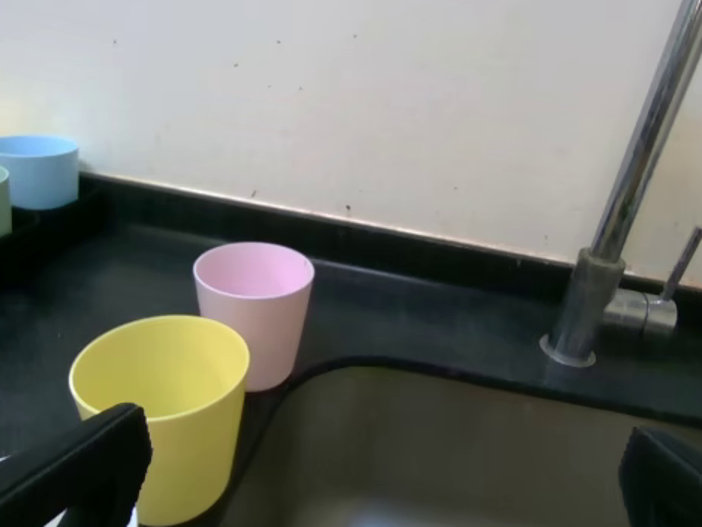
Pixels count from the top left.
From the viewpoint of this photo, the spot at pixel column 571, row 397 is 365 millimeters away.
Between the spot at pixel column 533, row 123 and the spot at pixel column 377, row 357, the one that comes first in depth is the spot at pixel column 377, row 357.
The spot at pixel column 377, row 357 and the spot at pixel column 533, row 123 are 257 millimeters apart.
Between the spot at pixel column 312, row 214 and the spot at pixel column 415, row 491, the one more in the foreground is the spot at pixel column 415, row 491.
